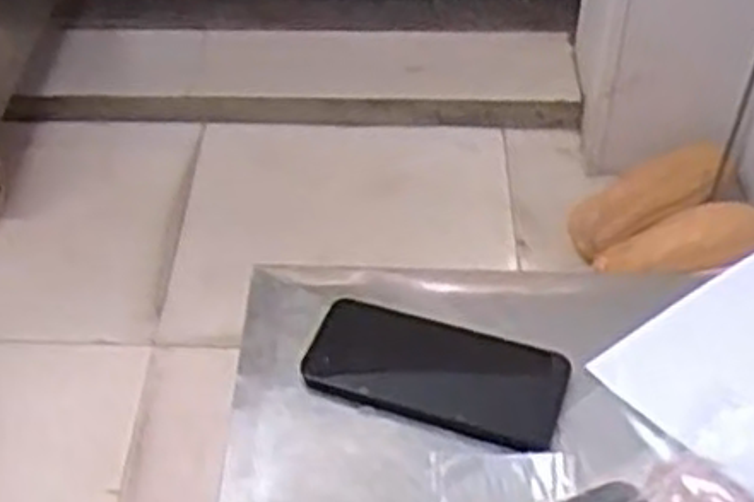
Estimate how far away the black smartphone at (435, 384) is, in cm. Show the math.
Edges: (312, 340), (562, 408)
Physical size parallel to the image plane ≈ 16.4 cm
Size in pixels = √((562 − 312)² + (408 − 340)²) = 259 px
Focal length ≈ 1100 px
Distance from the camera = focal length × physical size ÷ size in pixels = 1100 × 16.4 ÷ 259 = 69.7 cm
